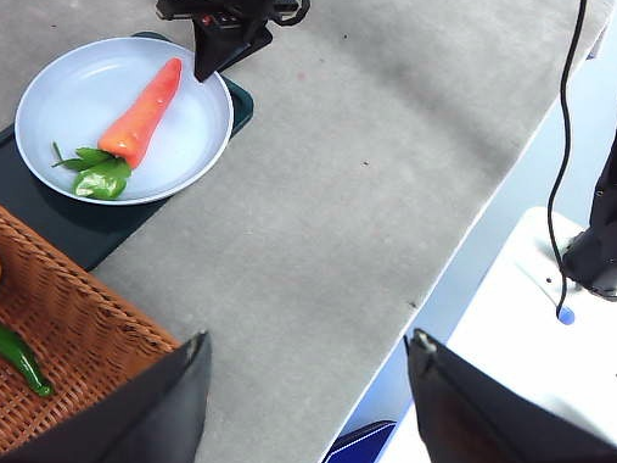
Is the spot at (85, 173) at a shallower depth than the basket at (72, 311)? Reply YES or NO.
NO
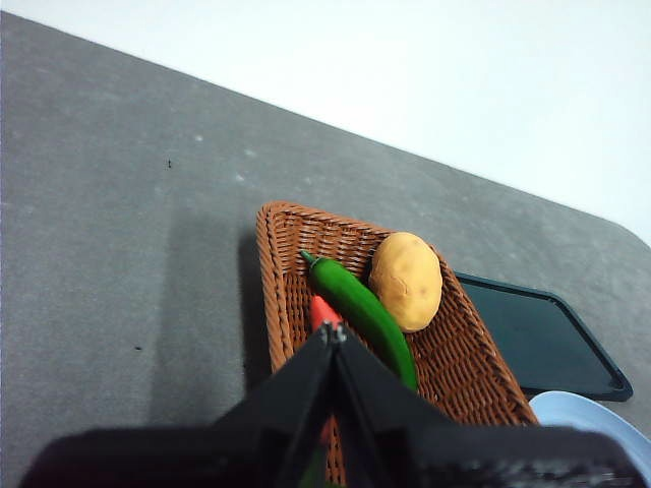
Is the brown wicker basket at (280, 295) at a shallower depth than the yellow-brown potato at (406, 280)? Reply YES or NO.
YES
